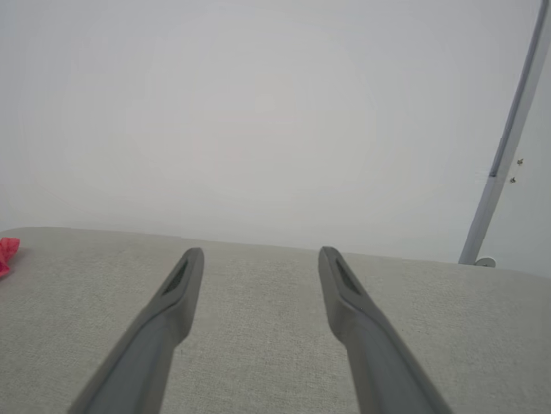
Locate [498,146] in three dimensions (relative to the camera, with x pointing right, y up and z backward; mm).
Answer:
(392, 107, -522)

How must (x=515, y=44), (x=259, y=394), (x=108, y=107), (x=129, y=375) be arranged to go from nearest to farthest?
1. (x=129, y=375)
2. (x=259, y=394)
3. (x=515, y=44)
4. (x=108, y=107)

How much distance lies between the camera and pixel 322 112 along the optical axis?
52.8 centimetres

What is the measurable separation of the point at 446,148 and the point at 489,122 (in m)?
0.077

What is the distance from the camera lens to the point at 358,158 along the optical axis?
21.86 inches

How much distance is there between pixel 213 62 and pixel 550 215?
0.745 m

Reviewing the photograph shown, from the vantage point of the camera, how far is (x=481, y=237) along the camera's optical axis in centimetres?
63.8

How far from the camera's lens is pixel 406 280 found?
0.405 meters

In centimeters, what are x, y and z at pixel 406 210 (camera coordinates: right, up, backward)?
(25.8, -0.6, -58.5)

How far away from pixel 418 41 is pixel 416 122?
0.129 m

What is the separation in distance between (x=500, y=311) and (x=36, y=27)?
35.46 inches

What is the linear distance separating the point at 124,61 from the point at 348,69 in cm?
41.8

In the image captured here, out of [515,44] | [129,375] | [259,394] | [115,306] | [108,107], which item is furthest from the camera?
[108,107]

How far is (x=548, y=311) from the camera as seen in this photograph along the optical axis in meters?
0.367

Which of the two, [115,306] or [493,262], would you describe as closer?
[115,306]

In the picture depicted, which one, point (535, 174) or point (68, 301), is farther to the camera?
point (535, 174)

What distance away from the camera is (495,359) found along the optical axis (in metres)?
0.290

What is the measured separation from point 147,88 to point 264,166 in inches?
10.97

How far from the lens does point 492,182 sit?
59.7 centimetres

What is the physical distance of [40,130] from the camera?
59.9cm

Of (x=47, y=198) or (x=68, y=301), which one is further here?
(x=47, y=198)

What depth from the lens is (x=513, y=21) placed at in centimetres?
44.5

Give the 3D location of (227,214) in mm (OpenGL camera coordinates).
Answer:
(-108, -18, -627)
